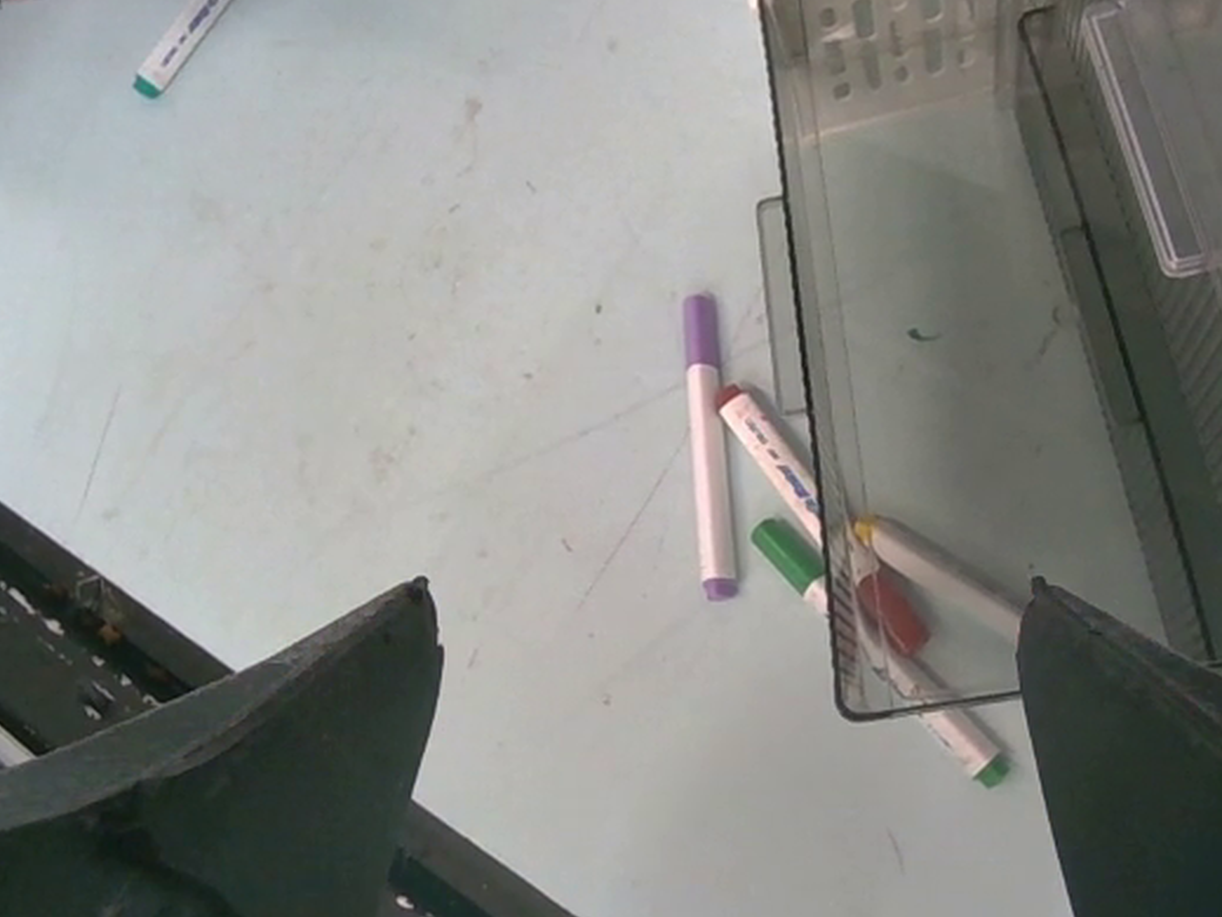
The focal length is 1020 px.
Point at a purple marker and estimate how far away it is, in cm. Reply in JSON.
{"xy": [696, 311], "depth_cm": 40.9}
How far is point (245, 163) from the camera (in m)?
0.49
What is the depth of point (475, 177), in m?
0.46
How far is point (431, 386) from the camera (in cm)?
43.4
